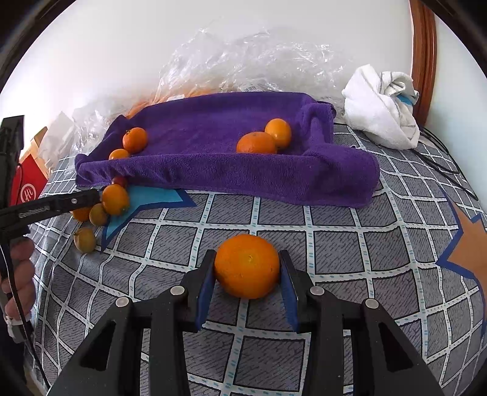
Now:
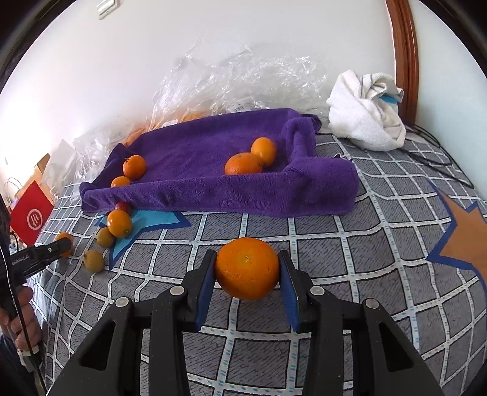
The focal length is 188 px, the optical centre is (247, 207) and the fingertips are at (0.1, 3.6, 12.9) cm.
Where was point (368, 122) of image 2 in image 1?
[386, 118]
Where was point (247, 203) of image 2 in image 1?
[260, 186]
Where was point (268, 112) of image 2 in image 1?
[282, 95]
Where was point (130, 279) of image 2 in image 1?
[125, 263]
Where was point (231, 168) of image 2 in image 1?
[245, 146]
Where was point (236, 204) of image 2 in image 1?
[248, 186]
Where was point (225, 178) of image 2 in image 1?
[240, 156]
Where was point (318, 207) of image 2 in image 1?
[335, 197]
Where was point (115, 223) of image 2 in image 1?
[111, 199]
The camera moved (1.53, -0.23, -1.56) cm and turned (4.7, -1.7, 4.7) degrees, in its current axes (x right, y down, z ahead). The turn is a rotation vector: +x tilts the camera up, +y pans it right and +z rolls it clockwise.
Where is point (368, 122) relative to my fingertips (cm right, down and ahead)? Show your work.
Match in image 1: (386, 118)
Lens distortion: too large to triangulate
Depth by eye ≈ 19.4 cm
Right of the camera ≈ 16.2 cm
Down from the camera ≈ -11.3 cm
Offset = (right, down, depth) − fingertips = (16.2, -11.3, 19.4) − (0.1, 3.6, 12.9) = (16.1, -14.9, 6.5) cm
Between the fingers? no
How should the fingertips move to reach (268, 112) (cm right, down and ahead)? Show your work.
Match in image 1: (282, 95)
Lens distortion: too large to triangulate
Depth by eye ≈ 29.8 cm
Right of the camera ≈ 3.7 cm
Down from the camera ≈ -16.6 cm
Offset = (right, down, depth) − fingertips = (3.7, -16.6, 29.8) − (0.1, 3.6, 12.9) = (3.6, -20.2, 16.9) cm
Between the fingers? no
